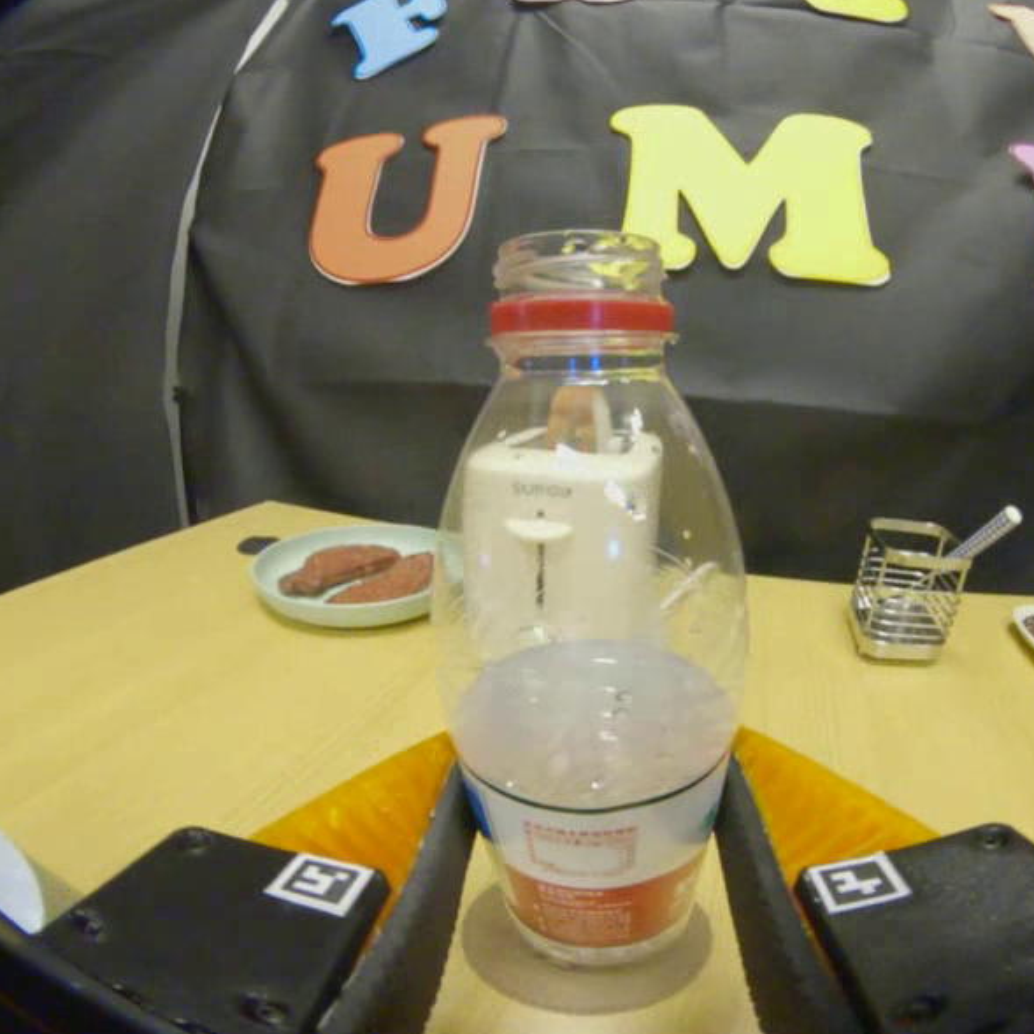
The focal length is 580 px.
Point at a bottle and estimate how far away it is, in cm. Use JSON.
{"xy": [587, 604], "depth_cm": 9.0}
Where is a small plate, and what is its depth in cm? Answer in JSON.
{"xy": [408, 539], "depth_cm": 57.7}
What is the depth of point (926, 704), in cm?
31.6
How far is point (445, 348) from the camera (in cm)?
69.0
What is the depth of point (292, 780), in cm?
24.5
